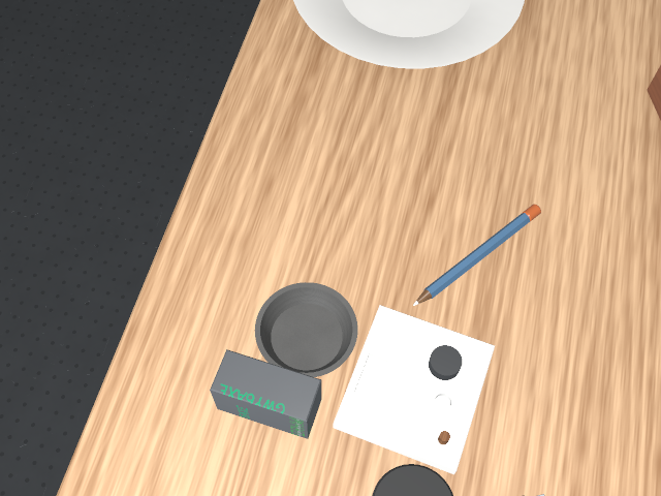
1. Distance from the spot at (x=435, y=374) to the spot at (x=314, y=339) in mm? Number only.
85
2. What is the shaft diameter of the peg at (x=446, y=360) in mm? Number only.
21
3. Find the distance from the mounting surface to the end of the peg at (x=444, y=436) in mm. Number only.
8
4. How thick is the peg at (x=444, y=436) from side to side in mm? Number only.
7
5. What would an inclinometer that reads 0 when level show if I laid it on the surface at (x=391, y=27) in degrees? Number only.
0
